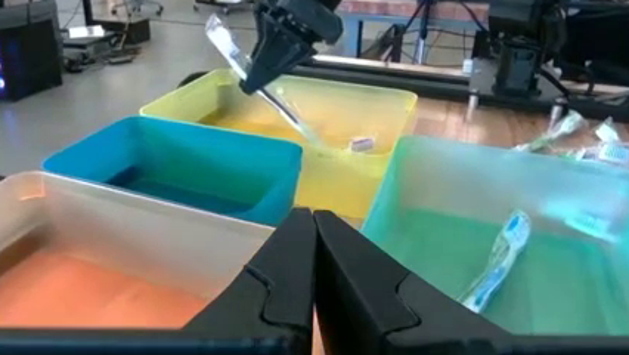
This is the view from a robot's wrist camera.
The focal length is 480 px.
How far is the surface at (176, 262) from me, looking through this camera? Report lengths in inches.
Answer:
Roughly 13.5 inches from the viewpoint.
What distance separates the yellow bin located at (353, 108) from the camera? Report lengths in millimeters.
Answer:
That's 632 millimeters.
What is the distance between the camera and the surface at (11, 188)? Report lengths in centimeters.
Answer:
That's 34.4 centimeters.
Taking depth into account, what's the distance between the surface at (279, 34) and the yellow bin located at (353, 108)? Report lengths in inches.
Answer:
Best guess: 8.7 inches.
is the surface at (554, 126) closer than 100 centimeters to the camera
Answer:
Yes
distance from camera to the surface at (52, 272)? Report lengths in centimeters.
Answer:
Roughly 35.6 centimeters from the viewpoint.
